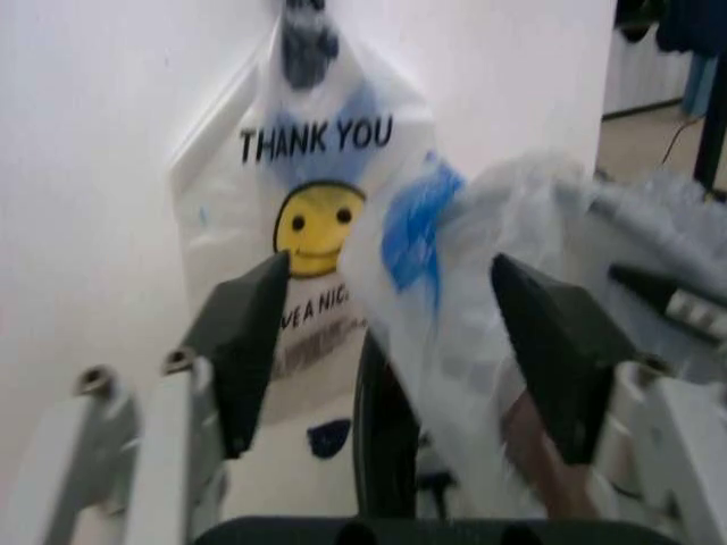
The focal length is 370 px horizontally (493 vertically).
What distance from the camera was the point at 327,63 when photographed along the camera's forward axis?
1.280 ft

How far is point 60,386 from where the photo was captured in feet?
1.197

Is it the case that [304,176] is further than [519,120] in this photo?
No

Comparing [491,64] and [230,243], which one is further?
[491,64]

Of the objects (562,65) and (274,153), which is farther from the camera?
(562,65)

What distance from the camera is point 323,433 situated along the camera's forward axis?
0.518m

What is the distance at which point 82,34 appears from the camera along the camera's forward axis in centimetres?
30.9

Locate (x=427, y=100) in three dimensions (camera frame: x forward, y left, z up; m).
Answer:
(0.462, -0.083, 0.166)

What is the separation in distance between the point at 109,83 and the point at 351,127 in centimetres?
23.1

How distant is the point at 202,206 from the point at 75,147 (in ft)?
0.362

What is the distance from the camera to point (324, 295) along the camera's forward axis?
1.494 feet

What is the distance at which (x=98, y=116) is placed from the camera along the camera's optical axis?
0.326 metres

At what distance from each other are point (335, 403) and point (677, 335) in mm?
383

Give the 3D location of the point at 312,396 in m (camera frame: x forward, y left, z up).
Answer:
(0.490, 0.064, -0.119)

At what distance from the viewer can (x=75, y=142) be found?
32.4 centimetres

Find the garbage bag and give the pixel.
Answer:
(454, 329)

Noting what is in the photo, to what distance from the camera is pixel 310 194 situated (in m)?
0.424

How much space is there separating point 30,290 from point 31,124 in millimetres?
112
